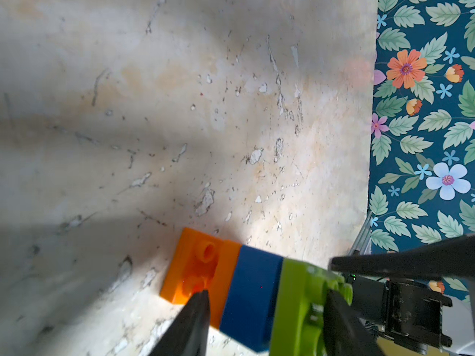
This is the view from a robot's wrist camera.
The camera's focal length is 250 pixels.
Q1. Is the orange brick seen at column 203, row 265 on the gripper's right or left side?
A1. Left.

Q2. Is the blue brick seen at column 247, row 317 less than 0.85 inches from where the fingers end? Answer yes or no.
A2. Yes.

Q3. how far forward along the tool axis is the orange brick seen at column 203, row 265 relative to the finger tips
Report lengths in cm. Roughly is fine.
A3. 2 centimetres.

